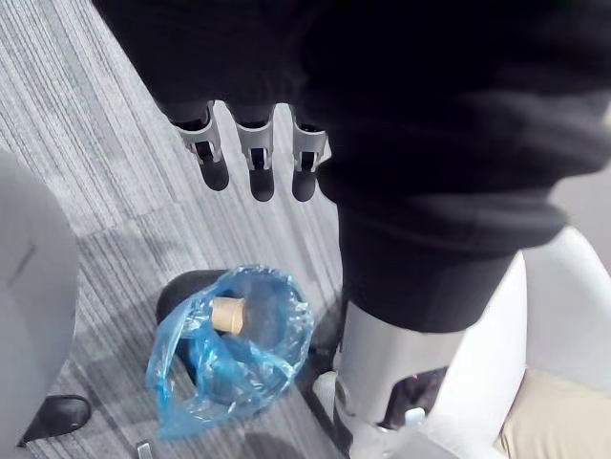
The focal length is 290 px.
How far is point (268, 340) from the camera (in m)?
0.536
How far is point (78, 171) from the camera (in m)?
0.498
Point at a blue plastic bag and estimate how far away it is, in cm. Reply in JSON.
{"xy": [244, 370], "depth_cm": 49.1}
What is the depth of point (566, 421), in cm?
70.0
